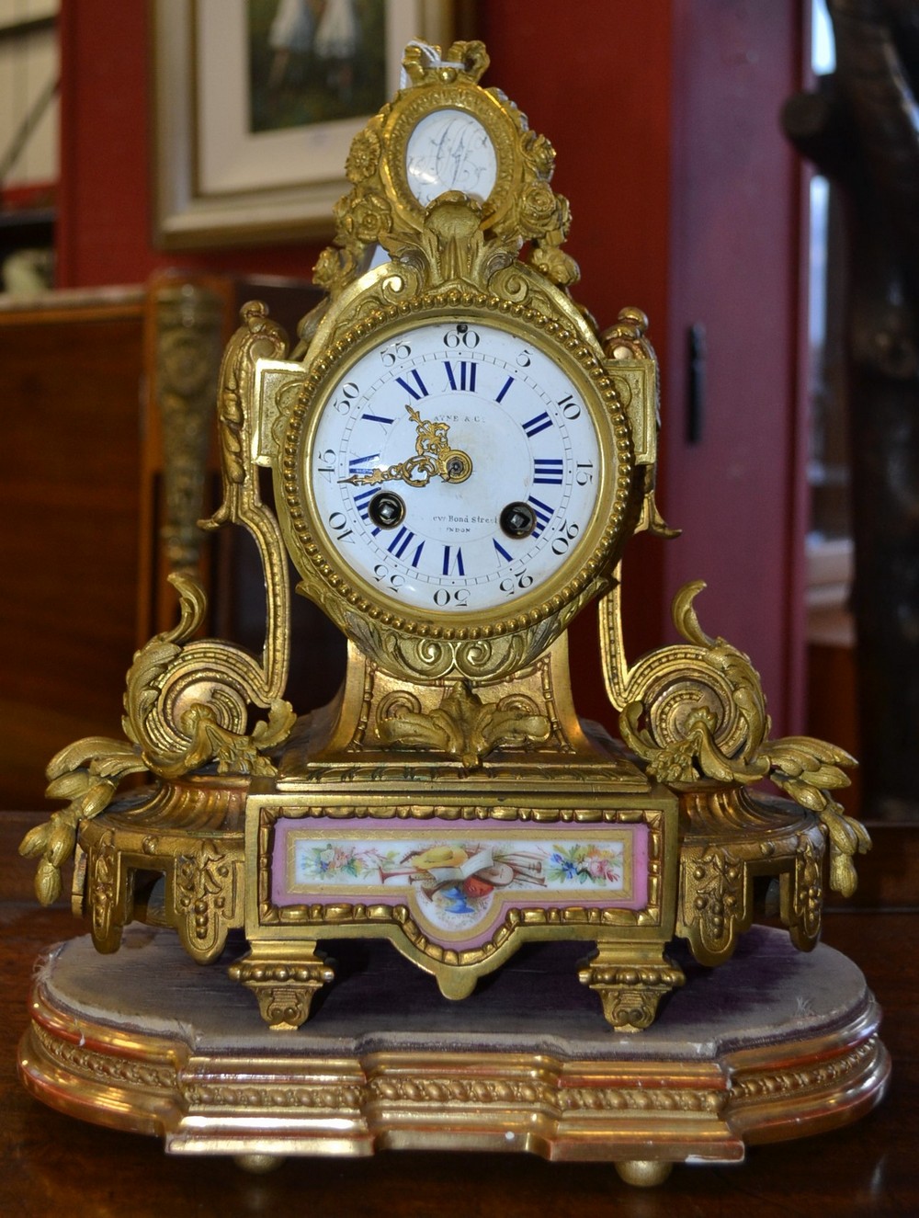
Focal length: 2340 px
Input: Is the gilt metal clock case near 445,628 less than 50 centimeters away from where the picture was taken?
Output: no
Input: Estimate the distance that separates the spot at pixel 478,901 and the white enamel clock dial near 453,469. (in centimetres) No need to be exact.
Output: 14
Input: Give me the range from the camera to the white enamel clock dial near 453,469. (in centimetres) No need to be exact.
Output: 76
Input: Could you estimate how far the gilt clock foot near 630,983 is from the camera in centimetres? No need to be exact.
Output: 74
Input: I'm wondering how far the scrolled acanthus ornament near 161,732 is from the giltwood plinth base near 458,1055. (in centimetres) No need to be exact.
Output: 14
